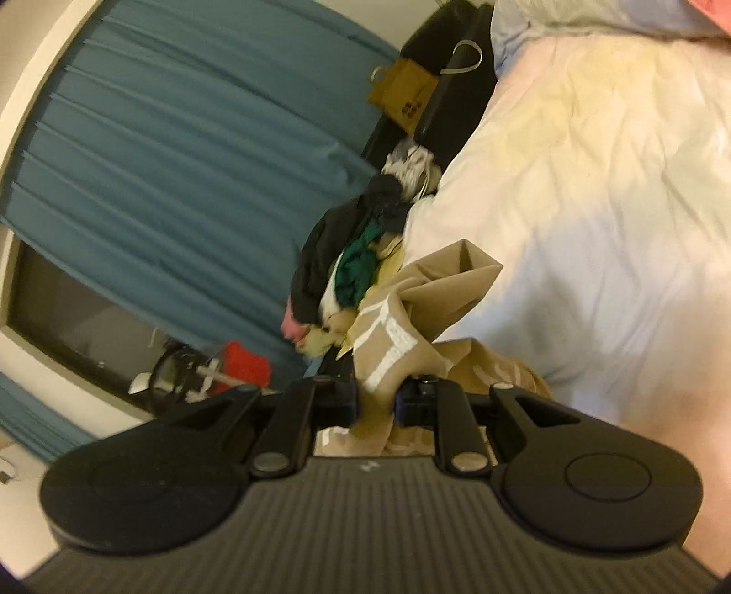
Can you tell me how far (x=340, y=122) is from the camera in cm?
113.8

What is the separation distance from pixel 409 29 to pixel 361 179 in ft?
2.24

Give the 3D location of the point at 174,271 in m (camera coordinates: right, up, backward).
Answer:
(-0.771, 0.076, -1.174)

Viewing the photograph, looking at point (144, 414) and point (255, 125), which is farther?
point (144, 414)

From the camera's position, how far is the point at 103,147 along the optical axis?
0.93m

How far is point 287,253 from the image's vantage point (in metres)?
1.26

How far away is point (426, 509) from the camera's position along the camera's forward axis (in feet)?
0.16

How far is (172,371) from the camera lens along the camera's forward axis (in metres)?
1.09

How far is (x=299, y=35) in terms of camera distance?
3.206 feet

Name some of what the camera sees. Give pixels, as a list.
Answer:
- garment (411,329)
- pale duvet (594,206)

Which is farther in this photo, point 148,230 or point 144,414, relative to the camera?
point 144,414

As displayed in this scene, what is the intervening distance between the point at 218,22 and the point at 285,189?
74.1cm

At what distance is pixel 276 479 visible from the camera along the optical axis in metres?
0.05

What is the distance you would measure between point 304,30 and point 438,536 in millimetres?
1395

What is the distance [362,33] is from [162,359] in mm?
1456

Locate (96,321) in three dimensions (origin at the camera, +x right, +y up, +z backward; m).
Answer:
(-1.451, -0.163, -1.354)

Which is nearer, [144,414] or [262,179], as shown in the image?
[262,179]

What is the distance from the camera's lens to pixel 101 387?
4.780 feet
